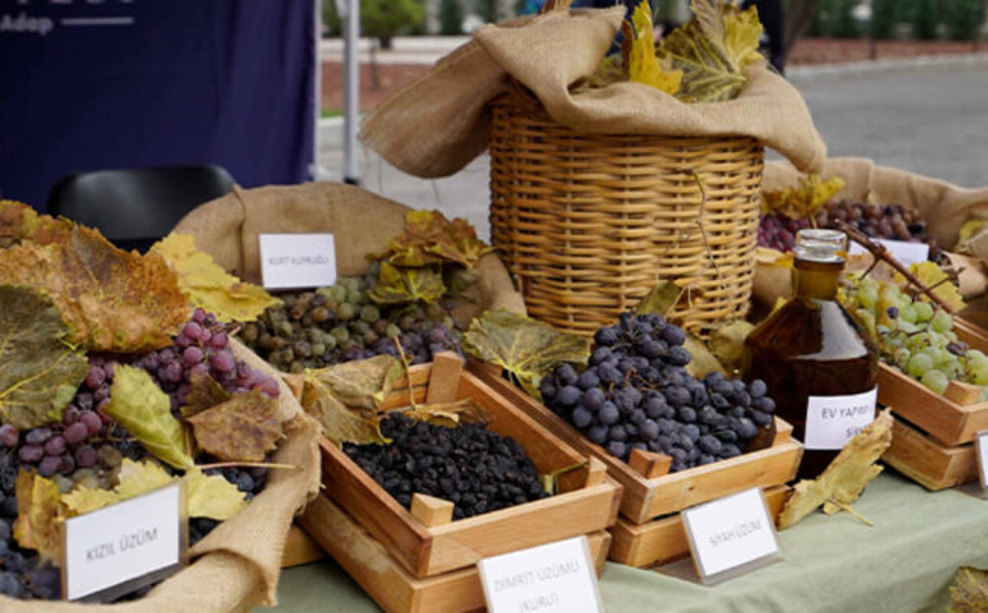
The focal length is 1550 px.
The bottle with amber liquid at x=817, y=355 is approximately 13 cm in width.
The picture puts the burlap sack at x=552, y=75 at a depth of 161 cm.
The estimated width of the wicker basket is 29 cm.
The estimated distance from the bunch of black grape at x=655, y=396 to the wooden crate at x=655, y=466 is 8 cm.
The distance between the lens and the bottle with amber liquid at x=817, y=355 is 154 cm.
